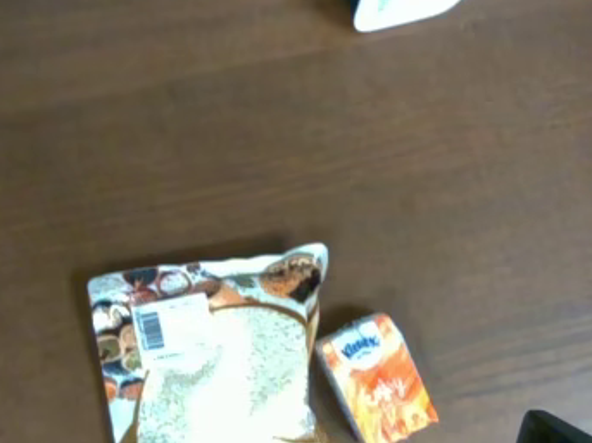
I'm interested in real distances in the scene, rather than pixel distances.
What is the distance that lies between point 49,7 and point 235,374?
0.947ft

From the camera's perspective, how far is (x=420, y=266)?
15.85 inches

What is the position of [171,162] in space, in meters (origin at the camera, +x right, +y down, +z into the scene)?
(-0.087, -0.040, 0.384)

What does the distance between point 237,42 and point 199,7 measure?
3.8 cm

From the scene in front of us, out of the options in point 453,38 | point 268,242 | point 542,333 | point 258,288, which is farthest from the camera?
point 453,38

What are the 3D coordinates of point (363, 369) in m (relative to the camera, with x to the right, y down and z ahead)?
(0.041, 0.092, 0.348)

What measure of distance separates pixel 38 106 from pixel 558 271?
1.270 ft

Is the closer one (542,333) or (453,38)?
(542,333)

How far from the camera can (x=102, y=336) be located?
1.113 ft

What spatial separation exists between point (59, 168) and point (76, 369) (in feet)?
0.443

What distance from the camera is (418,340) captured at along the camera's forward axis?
1.283 feet

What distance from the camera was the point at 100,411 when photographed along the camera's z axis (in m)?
0.340

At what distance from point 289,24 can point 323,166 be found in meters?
0.111

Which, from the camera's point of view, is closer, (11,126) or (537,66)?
(11,126)

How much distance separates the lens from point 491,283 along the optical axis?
0.411m

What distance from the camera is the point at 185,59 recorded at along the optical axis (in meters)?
0.402

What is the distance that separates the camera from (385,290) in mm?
394

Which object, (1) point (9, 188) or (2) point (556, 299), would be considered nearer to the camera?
(1) point (9, 188)

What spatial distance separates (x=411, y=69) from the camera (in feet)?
1.428

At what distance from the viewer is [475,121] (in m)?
0.436

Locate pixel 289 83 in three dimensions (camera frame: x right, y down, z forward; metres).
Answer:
(-0.006, -0.100, 0.414)

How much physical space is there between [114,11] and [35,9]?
0.056 meters

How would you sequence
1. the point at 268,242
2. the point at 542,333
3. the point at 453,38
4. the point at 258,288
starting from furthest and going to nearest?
the point at 453,38
the point at 542,333
the point at 268,242
the point at 258,288
